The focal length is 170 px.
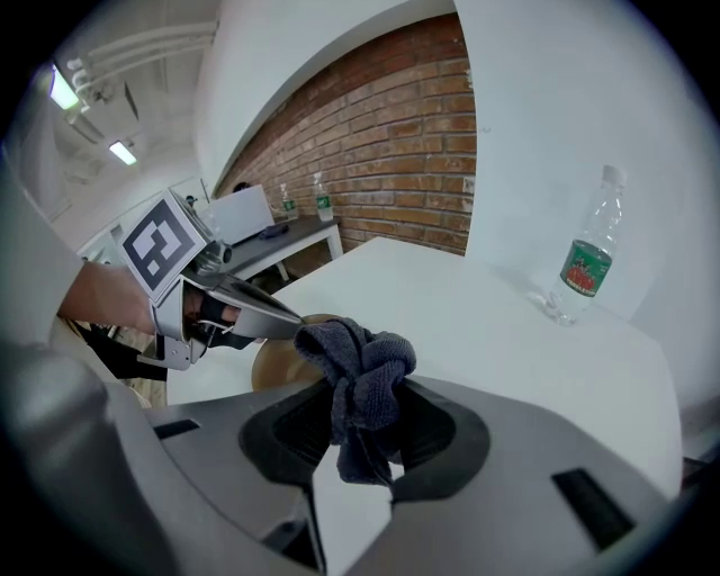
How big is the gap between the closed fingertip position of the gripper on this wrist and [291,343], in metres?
0.10

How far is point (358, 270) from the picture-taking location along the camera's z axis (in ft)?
1.18

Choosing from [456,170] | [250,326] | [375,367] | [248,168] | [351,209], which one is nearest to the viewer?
[375,367]

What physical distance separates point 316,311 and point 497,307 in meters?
0.29

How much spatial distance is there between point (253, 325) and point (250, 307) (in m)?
0.02

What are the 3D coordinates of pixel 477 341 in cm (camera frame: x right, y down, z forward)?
(14.4, 6.6, 18.5)

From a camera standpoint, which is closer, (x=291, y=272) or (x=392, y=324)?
(x=392, y=324)

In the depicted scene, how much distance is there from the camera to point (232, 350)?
0.23 metres

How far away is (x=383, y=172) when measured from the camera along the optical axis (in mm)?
547

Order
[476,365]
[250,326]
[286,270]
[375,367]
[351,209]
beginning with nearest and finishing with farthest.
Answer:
[375,367]
[250,326]
[476,365]
[351,209]
[286,270]

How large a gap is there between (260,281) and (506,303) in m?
2.34

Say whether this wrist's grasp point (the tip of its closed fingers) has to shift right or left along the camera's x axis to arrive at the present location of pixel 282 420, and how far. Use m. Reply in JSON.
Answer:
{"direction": "left", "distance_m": 0.024}

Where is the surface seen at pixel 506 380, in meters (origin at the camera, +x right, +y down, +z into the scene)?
(0.156, 0.100, 0.138)

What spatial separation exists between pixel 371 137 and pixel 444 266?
53.4 centimetres

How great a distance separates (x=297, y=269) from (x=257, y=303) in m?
1.56

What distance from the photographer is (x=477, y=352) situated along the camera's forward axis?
0.17 meters

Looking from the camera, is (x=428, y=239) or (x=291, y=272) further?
(x=291, y=272)

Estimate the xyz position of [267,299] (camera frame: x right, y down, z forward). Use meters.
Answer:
(-0.108, 0.013, 0.178)

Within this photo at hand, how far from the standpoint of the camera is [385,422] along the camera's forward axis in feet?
0.24

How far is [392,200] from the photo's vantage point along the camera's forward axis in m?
0.59

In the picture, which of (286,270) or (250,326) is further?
(286,270)

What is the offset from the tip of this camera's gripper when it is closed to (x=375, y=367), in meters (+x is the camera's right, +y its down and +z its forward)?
(0.014, -0.009, -0.015)

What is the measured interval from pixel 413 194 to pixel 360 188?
240mm

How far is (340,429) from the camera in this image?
7.3 cm

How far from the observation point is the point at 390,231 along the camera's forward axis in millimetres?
666

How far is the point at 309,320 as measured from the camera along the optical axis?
190mm

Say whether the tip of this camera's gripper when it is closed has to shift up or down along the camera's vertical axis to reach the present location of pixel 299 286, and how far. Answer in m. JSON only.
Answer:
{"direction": "up", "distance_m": 0.058}
